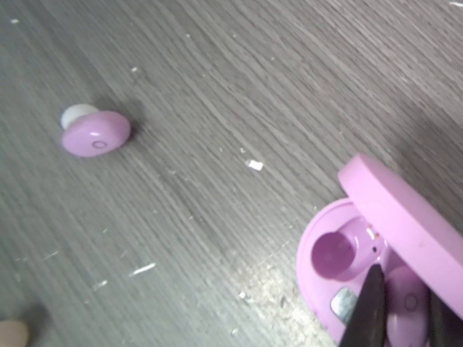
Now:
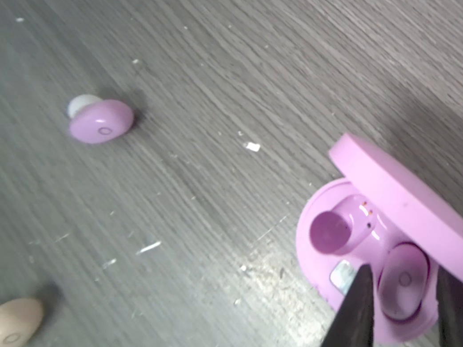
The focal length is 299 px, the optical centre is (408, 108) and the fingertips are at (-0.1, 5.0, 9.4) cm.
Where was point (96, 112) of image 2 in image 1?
[91, 124]
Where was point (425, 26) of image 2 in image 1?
[440, 42]
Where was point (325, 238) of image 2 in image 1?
[327, 259]
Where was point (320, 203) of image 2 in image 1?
[324, 224]
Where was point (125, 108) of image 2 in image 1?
[122, 120]
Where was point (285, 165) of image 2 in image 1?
[289, 186]
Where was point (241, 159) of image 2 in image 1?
[243, 178]
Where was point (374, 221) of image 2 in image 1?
[381, 246]
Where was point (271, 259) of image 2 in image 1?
[271, 286]
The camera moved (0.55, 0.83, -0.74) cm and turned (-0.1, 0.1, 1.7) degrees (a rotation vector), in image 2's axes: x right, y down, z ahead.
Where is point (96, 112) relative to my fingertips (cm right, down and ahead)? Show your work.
Same point in image 1: (91, 124)
Lens distortion: small
Corrected for the turn = (91, 124) rotated by (0.1, -0.1, -1.7) degrees = (91, 133)
Parallax in y = 133 - 112 = 21 px
Pixels from centre = 133 - 108 = 25 px
Depth = (focal length * move down - pixels from centre * move ahead) / parallax = (299 * 0.83 - 25 * (-0.74)) / 21 = (248.17 - (-18.5)) / 21 = 266.67 / 21 = 12.7 cm
Right of the camera = (x - centre x) * depth / focal length = (96 - 408) * 12.7 / 299 = -13.3 cm
Down from the camera = (y - centre y) * depth / focal length = (112 - 108) * 12.7 / 299 = 0.2 cm
Offset = (right, down, depth) - fingertips = (-13.3, 0.2, 12.7) - (-0.1, 5.0, 9.4) = (-13.2, -4.8, 3.3) cm
Would closing now pinch that exact spot? no
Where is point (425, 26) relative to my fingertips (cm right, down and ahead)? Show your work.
Same point in image 1: (440, 42)
Lens distortion: small
Corrected for the turn = (440, 42) rotated by (0.1, -0.1, -1.7) degrees = (438, 41)
Parallax in y = 41 - 26 = 15 px
Pixels from centre = 41 - 108 = -67 px
Depth = (focal length * move down - pixels from centre * move ahead) / parallax = (299 * 0.83 - (-67) * (-0.74)) / 15 = (248.17 - 49.58) / 15 = 198.59 / 15 = 13.2 cm
Right of the camera: about 0.7 cm
Down from the camera: about -3.4 cm
Offset = (right, down, depth) - fingertips = (0.7, -3.4, 13.2) - (-0.1, 5.0, 9.4) = (0.8, -8.4, 3.8) cm
Would closing now pinch that exact spot? no
